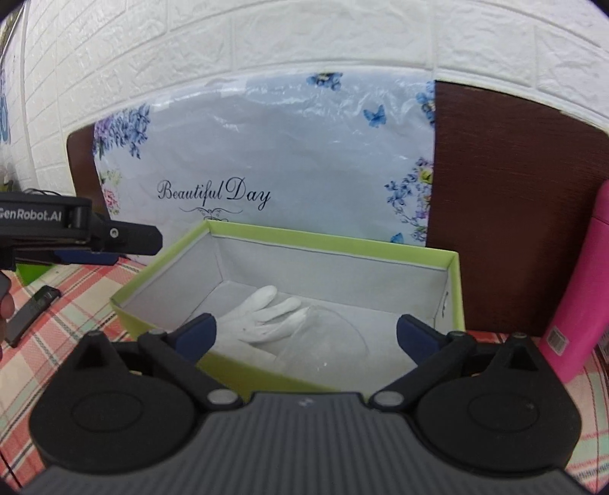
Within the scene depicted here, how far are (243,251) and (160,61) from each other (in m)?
0.28

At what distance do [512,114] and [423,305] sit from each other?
20.5 centimetres

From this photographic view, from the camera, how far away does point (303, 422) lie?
1.94 inches

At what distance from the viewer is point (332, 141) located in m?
0.24

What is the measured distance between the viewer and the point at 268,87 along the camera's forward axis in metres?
0.23

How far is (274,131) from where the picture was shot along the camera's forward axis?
0.25 meters

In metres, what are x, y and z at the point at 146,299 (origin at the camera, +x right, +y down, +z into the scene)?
(-0.157, 0.050, 0.244)

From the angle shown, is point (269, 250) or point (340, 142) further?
point (269, 250)

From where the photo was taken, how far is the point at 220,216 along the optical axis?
1.060 feet

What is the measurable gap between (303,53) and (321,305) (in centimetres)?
26.5

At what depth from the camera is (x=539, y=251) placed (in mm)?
207

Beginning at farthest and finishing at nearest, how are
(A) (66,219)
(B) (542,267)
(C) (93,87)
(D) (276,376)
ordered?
(C) (93,87) > (B) (542,267) > (D) (276,376) > (A) (66,219)

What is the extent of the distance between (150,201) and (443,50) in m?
0.40

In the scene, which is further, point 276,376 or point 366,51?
point 366,51

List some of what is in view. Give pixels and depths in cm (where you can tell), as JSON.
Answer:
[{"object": "glove", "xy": [263, 316], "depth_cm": 29.7}, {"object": "black remote", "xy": [32, 312]}, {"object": "brown board", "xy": [514, 209], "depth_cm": 20.3}, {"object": "clear plastic cup", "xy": [327, 343]}, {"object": "pink bottle", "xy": [579, 297]}]

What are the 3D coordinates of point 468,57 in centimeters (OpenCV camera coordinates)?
(14.2, -16.7, 17.5)

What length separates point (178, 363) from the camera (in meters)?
0.07

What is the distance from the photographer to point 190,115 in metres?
0.27
